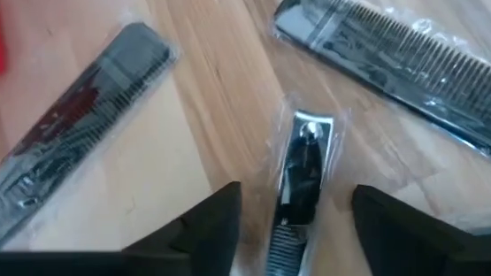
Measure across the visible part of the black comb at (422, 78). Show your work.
Physical size ≈ 2.9 cm
Edges: (407, 107), (442, 42)
Size in the image = √((442 - 407)² + (107 - 42)²) = 74 px
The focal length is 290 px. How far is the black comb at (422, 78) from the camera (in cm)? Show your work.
Distance from the camera = focal length · physical size / size in the image = 290 · 2.9 / 74 = 11.4 cm
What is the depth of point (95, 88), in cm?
13.4
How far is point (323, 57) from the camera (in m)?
0.118
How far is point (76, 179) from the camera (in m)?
0.128
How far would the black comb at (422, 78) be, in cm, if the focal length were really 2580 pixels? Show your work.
Distance from the camera = focal length · physical size / size in the image = 2580 · 2.9 / 74 = 101.1 cm
